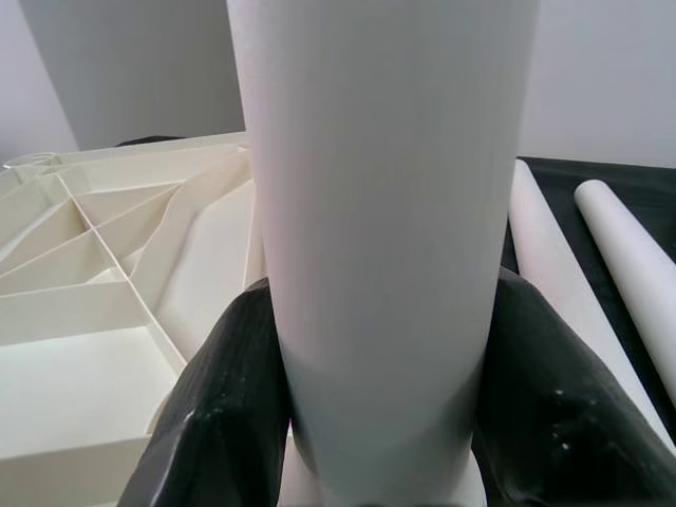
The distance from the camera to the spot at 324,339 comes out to 6.1 cm.
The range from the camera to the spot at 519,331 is 6.4 cm.
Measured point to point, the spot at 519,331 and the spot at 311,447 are 3.9 cm apart.
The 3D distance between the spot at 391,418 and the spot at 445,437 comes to 1.1 cm.
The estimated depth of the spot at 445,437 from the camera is 6.8 cm.
